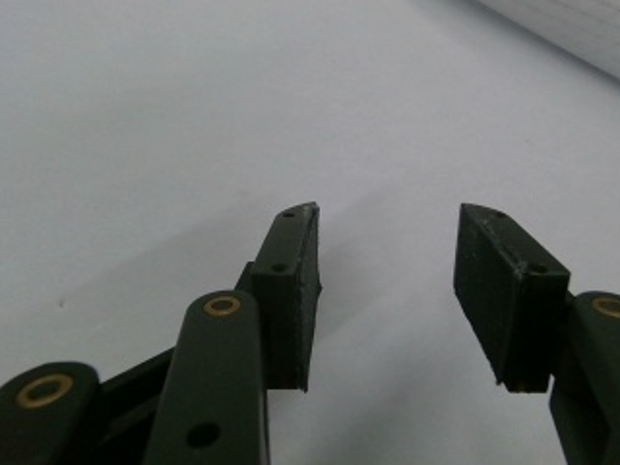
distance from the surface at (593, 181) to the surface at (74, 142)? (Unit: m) 0.189 metres
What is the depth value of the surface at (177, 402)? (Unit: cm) 5.4 centimetres
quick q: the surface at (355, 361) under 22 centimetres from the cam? yes
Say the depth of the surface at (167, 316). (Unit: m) 0.123 metres
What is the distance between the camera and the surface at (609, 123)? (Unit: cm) 17.2 centimetres
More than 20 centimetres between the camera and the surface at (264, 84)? no
